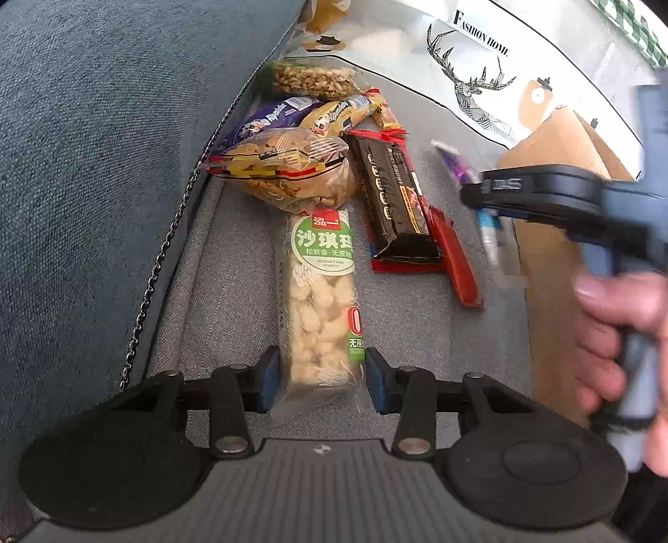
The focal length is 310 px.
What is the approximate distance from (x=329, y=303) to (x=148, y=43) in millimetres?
134

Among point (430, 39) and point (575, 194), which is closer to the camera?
point (575, 194)

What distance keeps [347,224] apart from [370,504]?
0.509ft

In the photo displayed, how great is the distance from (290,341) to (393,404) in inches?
2.29

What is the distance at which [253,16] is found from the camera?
0.14m

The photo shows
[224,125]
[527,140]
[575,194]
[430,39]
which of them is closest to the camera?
[575,194]

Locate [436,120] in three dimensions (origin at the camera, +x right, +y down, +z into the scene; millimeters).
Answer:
(134, -189, 317)

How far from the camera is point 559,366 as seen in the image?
204 mm

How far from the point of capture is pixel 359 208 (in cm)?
22.8

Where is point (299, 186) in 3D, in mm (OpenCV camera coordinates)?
(-13, -50, 161)

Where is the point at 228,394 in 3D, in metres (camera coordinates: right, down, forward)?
(-0.027, 0.032, 0.081)

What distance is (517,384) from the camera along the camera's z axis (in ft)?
0.72

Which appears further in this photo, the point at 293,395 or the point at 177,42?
the point at 293,395

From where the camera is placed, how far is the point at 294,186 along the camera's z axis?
0.16m

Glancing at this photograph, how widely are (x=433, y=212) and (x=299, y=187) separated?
118mm

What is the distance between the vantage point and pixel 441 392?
86mm

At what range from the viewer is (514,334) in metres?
0.24

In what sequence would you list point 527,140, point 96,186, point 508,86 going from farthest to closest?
point 508,86, point 527,140, point 96,186

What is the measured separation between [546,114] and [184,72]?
0.63 metres

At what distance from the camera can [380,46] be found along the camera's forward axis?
0.35 m

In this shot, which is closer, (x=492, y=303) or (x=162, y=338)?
(x=162, y=338)

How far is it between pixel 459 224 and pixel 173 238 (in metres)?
0.23

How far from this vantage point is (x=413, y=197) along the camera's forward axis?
0.22 m
